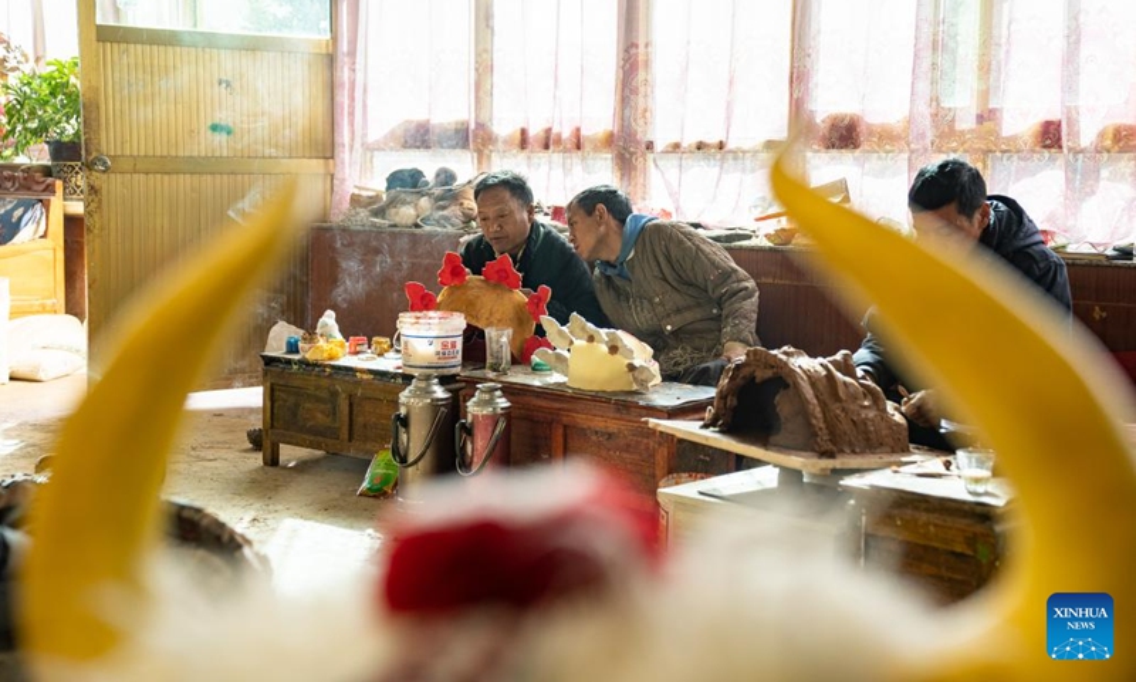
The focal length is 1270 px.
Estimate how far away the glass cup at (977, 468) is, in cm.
237.3
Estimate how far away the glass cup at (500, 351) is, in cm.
485.2
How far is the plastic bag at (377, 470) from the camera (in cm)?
507.8
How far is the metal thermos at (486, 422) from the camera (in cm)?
446.1
